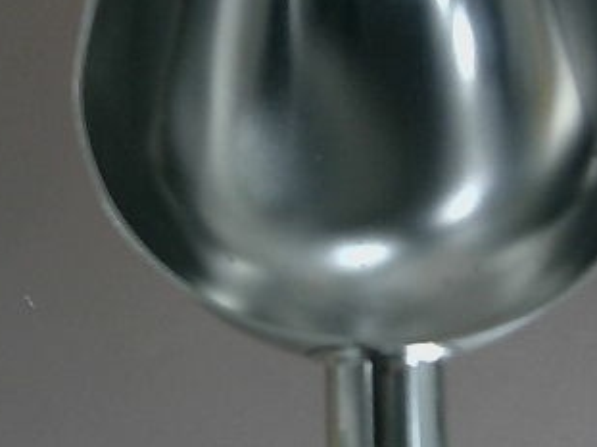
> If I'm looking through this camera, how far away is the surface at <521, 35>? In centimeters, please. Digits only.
13.1
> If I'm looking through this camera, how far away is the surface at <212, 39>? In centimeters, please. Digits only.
13.1
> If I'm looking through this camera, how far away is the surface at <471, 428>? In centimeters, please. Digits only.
39.4
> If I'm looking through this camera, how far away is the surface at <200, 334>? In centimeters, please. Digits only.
37.8
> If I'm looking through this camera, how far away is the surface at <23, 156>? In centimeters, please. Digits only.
36.5
